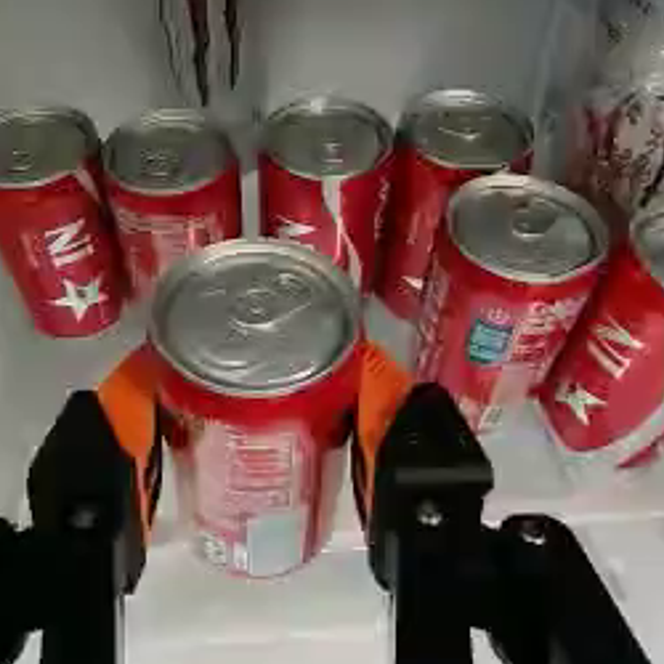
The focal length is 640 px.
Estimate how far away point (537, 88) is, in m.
0.427
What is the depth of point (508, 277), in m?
0.208
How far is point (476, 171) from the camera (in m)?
0.248
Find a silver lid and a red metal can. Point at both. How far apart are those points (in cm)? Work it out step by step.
Silver lid: at (253, 314), depth ≈ 15.9 cm
Red metal can: at (524, 245), depth ≈ 21.6 cm
Gap in the image plane ≈ 9.4 cm
Depth gap = 21.6 - 15.9 = 5.7 cm
Straight-line distance = √(gap in the image plane² + depth gap²) = √(9.4² + 5.7²) = 11.0 cm
